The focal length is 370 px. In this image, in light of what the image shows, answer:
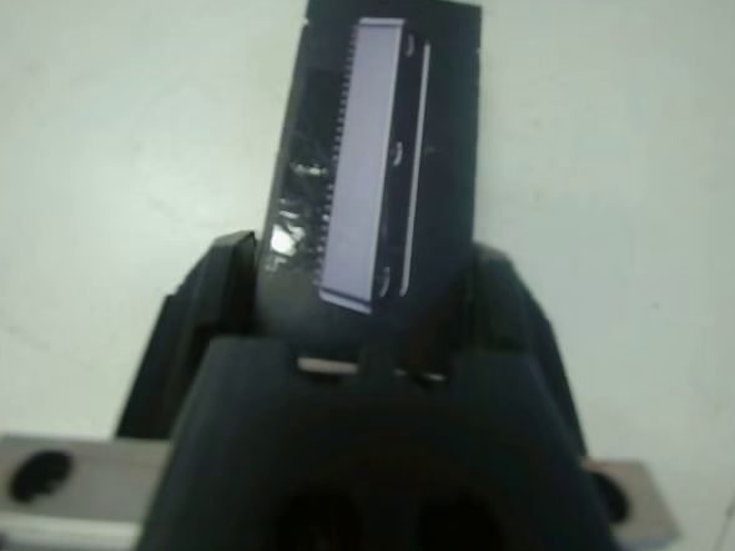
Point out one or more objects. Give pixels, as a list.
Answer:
- lid (381, 188)

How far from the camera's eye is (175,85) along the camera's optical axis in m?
0.126

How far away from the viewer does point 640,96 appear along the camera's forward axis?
15.4 cm

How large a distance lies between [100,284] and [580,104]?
184mm

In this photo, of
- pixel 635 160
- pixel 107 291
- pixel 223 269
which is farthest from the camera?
pixel 635 160

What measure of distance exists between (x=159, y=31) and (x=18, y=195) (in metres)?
0.075

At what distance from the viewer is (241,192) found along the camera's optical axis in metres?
0.122

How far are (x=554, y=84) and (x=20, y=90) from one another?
0.640ft

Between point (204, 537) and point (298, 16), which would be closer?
point (204, 537)

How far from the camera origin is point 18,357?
0.102 meters

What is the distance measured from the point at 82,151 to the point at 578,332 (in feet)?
0.578

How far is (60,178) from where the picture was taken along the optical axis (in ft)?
0.375

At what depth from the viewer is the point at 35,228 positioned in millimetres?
110

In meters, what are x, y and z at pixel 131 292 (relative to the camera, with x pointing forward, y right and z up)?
(0.111, -0.073, -0.005)

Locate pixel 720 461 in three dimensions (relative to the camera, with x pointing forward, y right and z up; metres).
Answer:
(0.125, 0.119, -0.063)

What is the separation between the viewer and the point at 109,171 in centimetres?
11.7

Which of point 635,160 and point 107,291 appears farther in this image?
point 635,160

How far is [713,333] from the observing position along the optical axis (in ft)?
0.444
